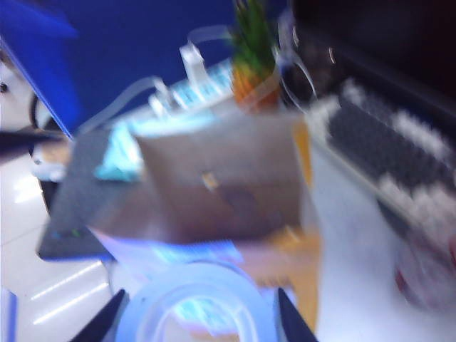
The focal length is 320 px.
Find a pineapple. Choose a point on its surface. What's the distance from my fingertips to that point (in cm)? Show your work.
Where the fingertips would meet: at (201, 296), depth ~ 9.6 cm
Pineapple: at (254, 62), depth ~ 58.6 cm
Forward = object depth - fingertip depth = 58.6 - 9.6 = 49.0 cm
Right of the fingertips ~ 4.8 cm
Down from the fingertips ~ -23.1 cm
Distance = sqrt(forward**2 + right**2 + down**2) = sqrt(49.0**2 + 4.8**2 + (-23.1)**2) = 54.4 cm
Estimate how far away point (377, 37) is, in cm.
41.6
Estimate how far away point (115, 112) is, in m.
0.709
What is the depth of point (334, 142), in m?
0.567
